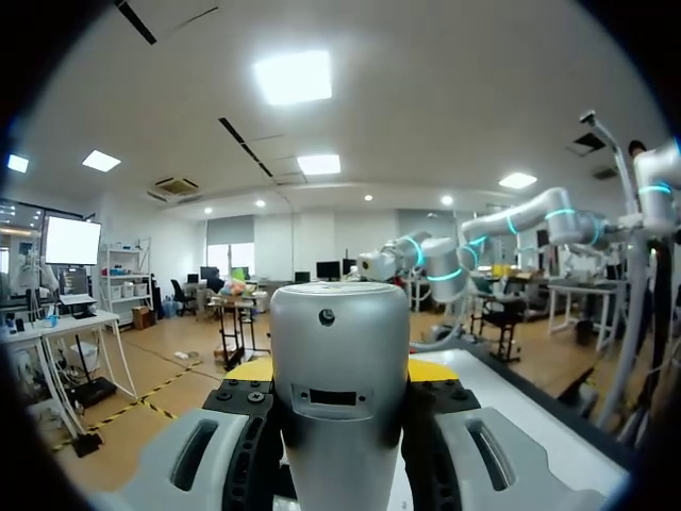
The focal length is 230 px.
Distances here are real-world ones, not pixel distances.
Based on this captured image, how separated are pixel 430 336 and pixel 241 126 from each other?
3.227 metres

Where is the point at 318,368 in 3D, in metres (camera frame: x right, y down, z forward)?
(-0.009, 0.035, 0.069)

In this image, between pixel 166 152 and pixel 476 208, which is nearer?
pixel 166 152

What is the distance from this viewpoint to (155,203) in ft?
11.599

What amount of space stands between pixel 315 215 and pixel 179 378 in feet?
14.388

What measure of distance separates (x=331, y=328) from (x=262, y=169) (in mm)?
3697

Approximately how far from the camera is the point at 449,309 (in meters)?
2.093

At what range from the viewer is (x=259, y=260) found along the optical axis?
16.984 ft

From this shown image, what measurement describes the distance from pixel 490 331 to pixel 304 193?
405.8cm

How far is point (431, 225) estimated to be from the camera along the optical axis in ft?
16.870

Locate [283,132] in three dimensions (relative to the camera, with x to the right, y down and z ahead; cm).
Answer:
(-72.5, -152.7, 224.7)

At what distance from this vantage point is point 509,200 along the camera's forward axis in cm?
403.3

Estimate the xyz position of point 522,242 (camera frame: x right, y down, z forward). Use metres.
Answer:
(4.600, -0.547, 4.510)

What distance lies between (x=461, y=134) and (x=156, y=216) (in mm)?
5965

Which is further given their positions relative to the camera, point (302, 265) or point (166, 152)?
point (302, 265)

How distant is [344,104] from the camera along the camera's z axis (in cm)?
183.6

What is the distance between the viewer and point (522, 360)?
1.754 metres

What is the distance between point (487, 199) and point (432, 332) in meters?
3.734

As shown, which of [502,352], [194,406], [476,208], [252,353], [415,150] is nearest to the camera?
[194,406]

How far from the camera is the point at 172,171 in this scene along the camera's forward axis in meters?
2.535

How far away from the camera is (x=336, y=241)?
5.191m

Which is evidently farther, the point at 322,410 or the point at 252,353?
the point at 252,353

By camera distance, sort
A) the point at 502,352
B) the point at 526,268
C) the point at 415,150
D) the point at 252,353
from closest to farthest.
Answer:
the point at 502,352 < the point at 252,353 < the point at 415,150 < the point at 526,268
